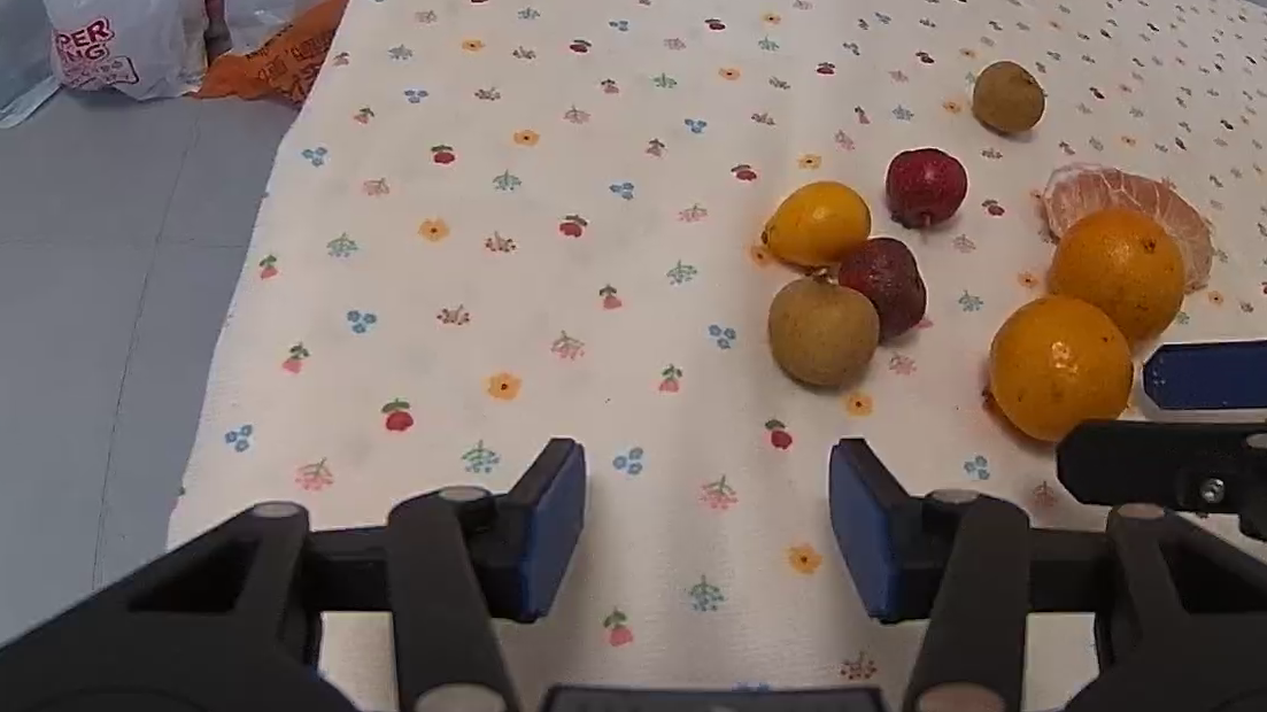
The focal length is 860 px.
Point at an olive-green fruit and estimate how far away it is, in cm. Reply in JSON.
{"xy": [821, 330], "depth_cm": 19.9}
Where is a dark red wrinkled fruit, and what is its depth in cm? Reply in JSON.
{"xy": [924, 179], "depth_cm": 24.9}
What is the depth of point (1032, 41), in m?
0.369
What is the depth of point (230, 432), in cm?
16.4
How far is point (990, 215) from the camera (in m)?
0.273
